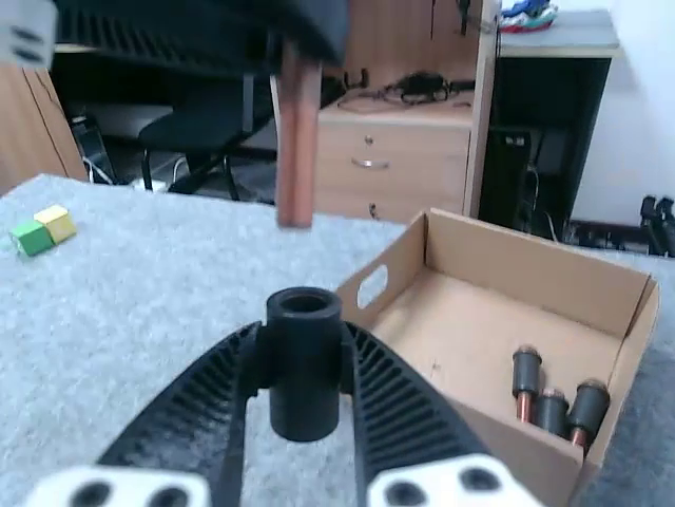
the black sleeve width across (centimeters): 2.2
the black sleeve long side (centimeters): 4.1
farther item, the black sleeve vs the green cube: green cube
